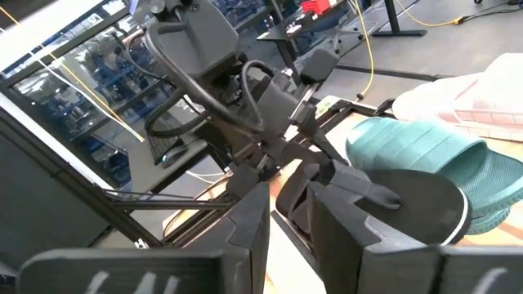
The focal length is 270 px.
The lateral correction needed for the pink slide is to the right.
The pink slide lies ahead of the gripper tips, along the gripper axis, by 10 inches.
